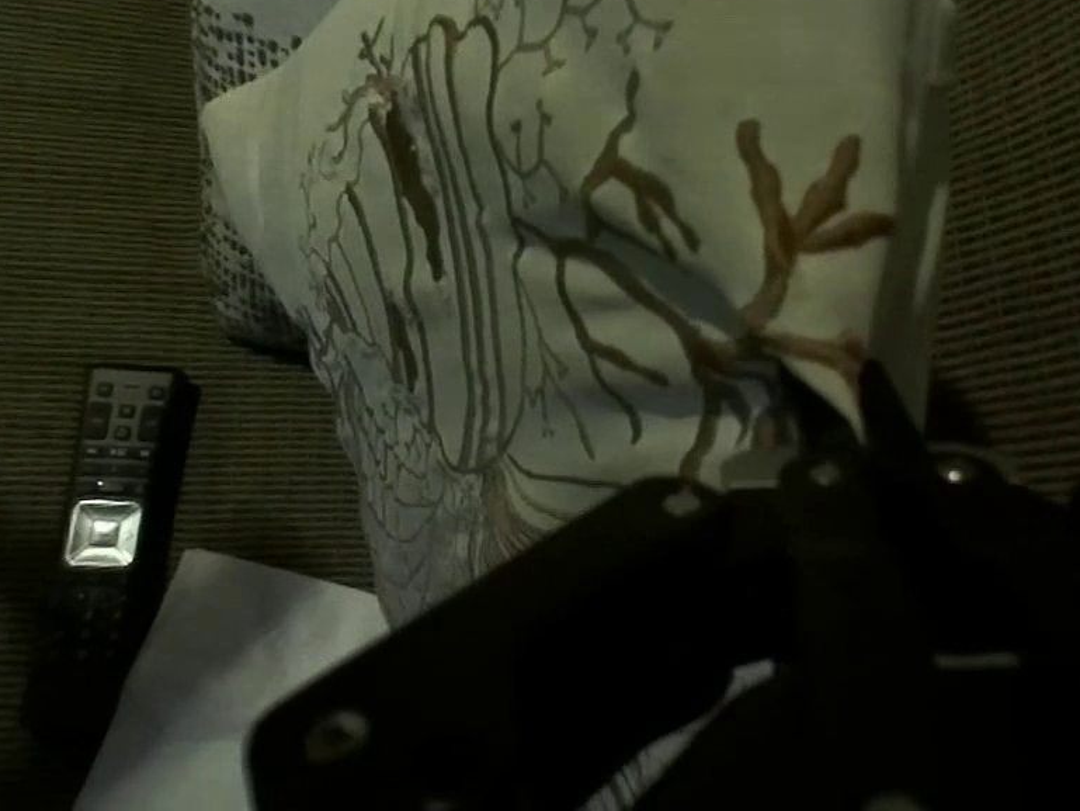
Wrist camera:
Q: Which direction of camera yaw, right or left, would bring the remote closer to the middle of the image? Answer in JSON.
A: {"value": "left"}
Q: Suppose the image is mirrored across its vertical midline. Is the remote then left or right of centre? Answer in JSON.
A: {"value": "right"}
